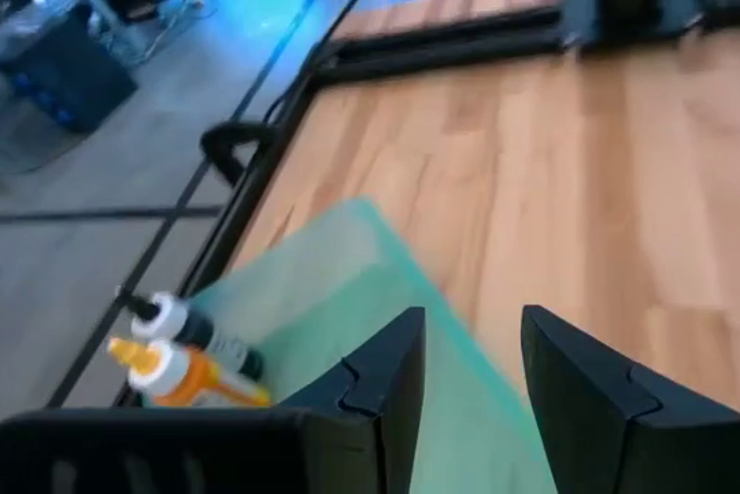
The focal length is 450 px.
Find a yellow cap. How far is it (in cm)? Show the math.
Pixel: (129, 351)
Edges: (109, 345), (156, 366)
Apparent size = sqrt((156 - 109)**2 + (366 - 345)**2) = 51 px
Actual size ~ 2.5 cm
Distance = focal length * actual size / apparent size = 450 * 2.5 / 51 = 22.1 cm
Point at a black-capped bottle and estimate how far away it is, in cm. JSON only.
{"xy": [166, 320], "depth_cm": 26.1}
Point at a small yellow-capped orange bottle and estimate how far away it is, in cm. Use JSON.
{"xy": [176, 375], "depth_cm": 24.4}
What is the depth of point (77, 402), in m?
1.44
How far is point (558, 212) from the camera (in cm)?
34.7
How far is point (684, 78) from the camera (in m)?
0.39
